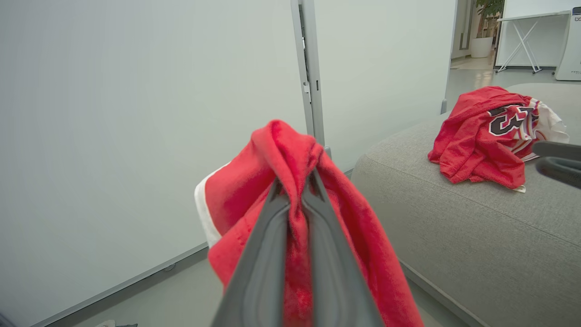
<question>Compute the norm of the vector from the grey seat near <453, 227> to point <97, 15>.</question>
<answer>roughly 81.0 centimetres</answer>
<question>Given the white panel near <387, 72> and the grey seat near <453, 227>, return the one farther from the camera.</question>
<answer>the white panel</answer>
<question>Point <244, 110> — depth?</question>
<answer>roughly 66.8 centimetres</answer>
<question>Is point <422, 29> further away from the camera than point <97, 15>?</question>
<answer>yes</answer>
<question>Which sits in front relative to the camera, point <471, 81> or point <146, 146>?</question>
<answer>point <146, 146></answer>
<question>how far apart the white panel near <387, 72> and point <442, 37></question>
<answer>roughly 46.0 centimetres</answer>
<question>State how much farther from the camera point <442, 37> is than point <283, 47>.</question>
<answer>roughly 42.2 centimetres</answer>
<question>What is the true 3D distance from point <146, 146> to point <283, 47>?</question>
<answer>roughly 48.3 centimetres</answer>
